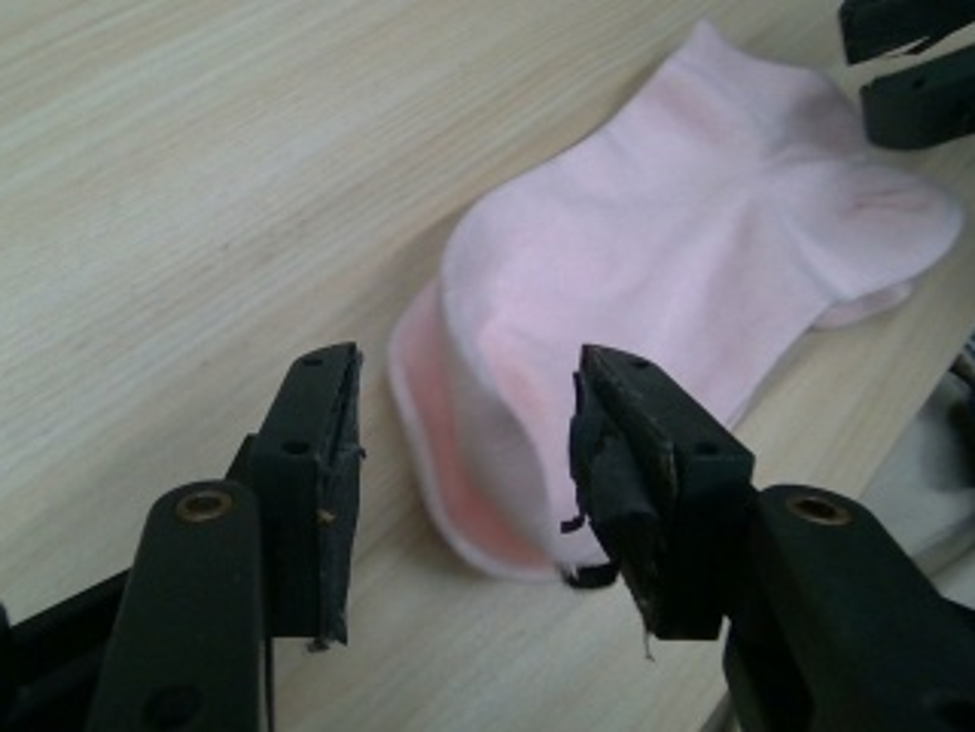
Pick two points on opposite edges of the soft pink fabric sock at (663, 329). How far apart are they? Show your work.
Real size ≈ 8.1 cm
Opposite edges: (530, 174), (737, 414)
Size in the image = √((737 - 530)² + (414 - 174)²) = 317 px
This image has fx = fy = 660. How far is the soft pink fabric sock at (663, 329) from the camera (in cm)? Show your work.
Distance from the camera = focal length × real size / size in the image = 660 × 8.1 / 317 = 16.9 cm
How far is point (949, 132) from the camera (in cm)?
16.6
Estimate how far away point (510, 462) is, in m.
0.12
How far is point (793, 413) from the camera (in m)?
0.18
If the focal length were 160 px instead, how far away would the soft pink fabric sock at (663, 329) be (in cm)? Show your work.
Distance from the camera = focal length × real size / size in the image = 160 × 8.1 / 317 = 4.1 cm
